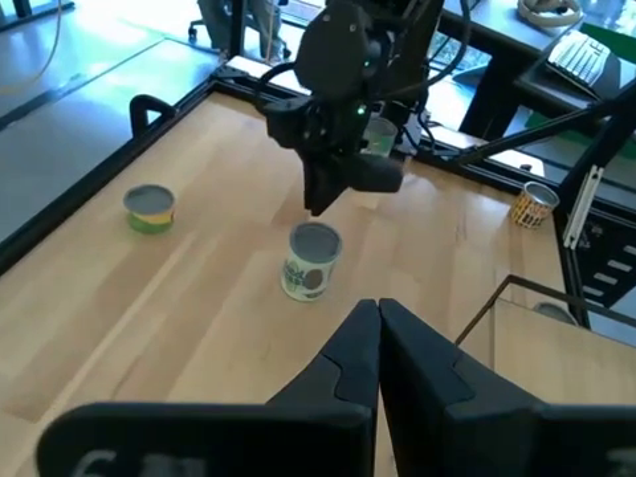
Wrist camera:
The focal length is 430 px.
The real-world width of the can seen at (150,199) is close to 5.7 centimeters.
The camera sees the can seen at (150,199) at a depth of 58.2 centimeters.
